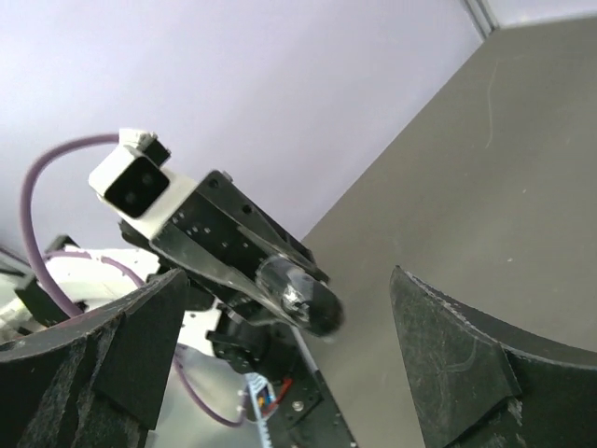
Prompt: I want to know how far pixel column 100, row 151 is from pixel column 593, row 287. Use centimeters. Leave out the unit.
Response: 75.3

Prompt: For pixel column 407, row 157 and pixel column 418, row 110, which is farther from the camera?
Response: pixel column 418, row 110

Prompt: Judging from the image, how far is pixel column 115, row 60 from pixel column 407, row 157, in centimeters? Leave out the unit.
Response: 55.6

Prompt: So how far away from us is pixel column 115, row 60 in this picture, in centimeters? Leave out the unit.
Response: 62.5

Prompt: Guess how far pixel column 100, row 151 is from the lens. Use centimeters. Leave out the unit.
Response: 66.8

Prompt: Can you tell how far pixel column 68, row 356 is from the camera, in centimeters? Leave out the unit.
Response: 7.0

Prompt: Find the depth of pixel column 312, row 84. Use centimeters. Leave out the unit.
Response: 74.0

